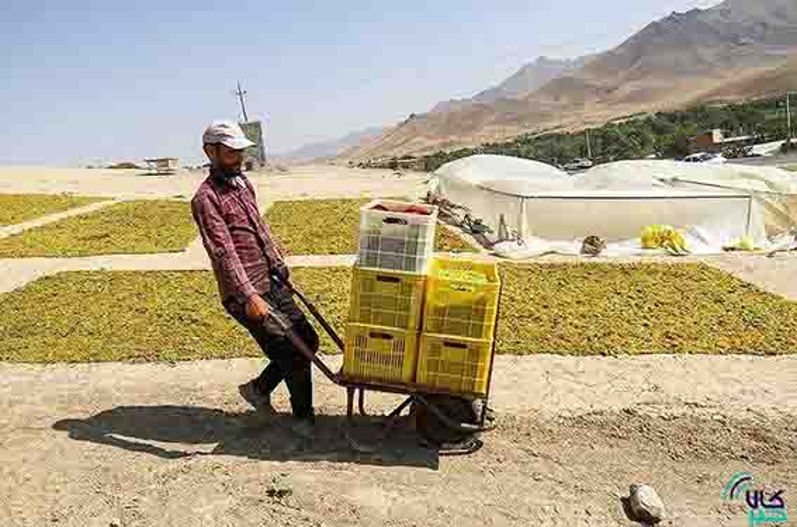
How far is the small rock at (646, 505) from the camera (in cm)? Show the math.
Endpoints: (646, 484), (646, 521)
Actual span: about 24.5 cm
Span in pixels = 521 - 484 = 37 px
Focal length: about 610 px
Distance = focal length * actual span / span in pixels = 610 * 24.5 / 37 = 403.9 cm
